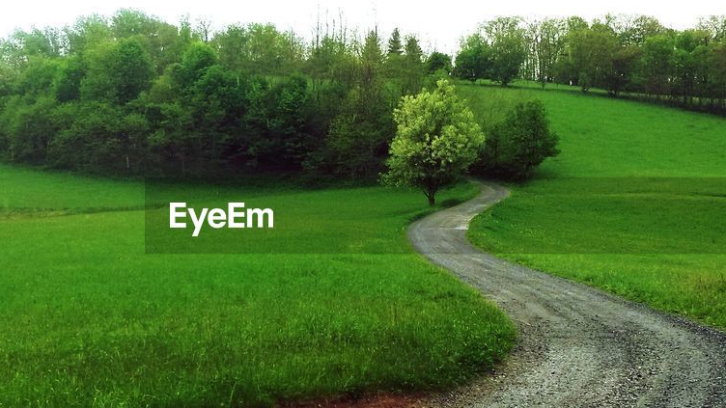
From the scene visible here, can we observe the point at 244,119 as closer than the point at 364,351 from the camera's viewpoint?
No

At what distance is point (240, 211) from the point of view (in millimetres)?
56453

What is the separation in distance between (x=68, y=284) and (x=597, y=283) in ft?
57.8

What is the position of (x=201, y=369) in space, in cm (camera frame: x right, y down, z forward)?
(-254, 261, 999)

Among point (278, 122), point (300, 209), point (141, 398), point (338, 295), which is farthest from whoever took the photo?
point (278, 122)

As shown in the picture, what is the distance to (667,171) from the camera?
70321 mm

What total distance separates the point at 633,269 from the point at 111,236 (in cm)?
2864

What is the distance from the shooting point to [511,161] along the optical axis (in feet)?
223

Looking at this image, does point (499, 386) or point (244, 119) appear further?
point (244, 119)

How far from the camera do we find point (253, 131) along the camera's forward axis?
78.6m

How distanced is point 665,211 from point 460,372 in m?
43.8

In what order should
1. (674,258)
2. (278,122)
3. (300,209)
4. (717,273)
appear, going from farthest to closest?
(278,122)
(300,209)
(674,258)
(717,273)

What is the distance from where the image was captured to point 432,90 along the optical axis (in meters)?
79.3

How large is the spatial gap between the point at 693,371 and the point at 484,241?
23.7 m

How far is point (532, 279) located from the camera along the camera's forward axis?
23.8 m

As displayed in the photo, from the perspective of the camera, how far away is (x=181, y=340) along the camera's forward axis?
11.9 meters

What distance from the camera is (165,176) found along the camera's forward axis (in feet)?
258

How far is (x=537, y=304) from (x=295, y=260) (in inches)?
408

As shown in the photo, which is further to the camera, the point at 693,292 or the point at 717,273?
the point at 717,273

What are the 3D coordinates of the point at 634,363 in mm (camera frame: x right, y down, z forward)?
(5107, 3008, 12433)

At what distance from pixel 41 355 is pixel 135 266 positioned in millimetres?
13993

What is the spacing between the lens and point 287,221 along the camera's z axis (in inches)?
1850

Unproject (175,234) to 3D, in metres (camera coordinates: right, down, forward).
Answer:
(-11.94, 1.96, 40.50)
